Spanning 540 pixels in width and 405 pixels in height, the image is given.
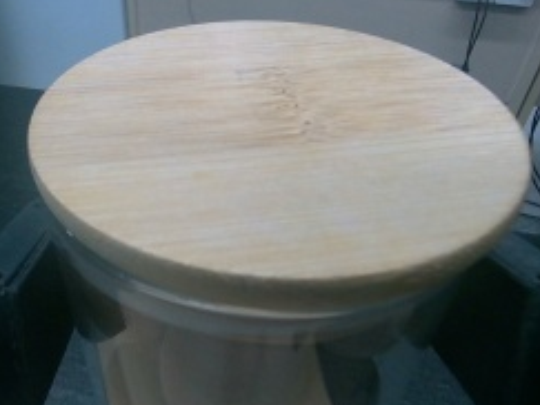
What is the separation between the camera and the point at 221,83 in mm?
82

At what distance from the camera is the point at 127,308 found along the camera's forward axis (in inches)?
2.39

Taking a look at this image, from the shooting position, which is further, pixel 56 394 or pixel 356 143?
pixel 56 394

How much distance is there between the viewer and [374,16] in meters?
1.39

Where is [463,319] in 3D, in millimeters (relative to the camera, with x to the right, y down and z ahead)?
(32, 19, 87)

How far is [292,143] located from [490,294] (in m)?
0.04

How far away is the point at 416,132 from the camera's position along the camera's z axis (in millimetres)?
76

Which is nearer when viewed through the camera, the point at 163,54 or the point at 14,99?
the point at 163,54

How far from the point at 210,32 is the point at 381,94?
0.04 metres

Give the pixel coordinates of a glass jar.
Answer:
(230, 390)

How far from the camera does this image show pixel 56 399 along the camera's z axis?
0.486ft

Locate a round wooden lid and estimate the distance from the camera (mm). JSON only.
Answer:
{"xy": [278, 150], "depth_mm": 69}

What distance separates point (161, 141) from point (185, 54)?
0.091ft

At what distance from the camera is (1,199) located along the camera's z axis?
221 mm

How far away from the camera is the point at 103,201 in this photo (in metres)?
0.06

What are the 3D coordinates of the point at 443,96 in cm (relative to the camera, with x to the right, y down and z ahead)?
(2.8, -1.8, 8.5)

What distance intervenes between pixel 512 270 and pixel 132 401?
6.1 centimetres

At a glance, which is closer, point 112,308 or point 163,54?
point 112,308

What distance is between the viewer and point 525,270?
0.08 metres
